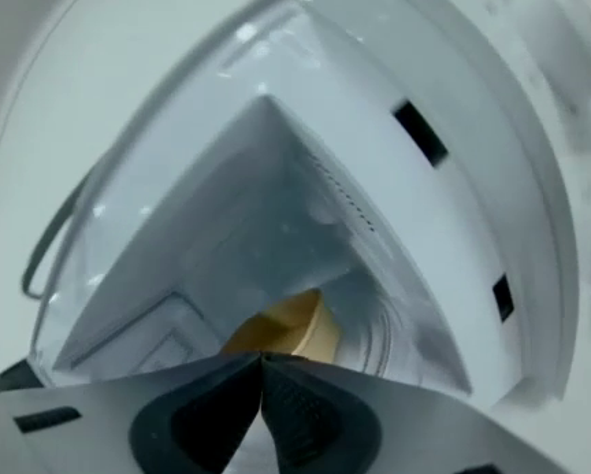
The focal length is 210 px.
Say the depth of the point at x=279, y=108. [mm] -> approx. 80mm
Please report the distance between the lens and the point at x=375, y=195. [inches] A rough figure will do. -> approx. 3in
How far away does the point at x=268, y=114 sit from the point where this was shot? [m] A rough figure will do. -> approx. 0.09m
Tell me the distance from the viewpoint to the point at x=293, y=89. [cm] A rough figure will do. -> approx. 8cm
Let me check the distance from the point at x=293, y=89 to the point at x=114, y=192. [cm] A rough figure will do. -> approx. 10cm
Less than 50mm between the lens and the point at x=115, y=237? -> no
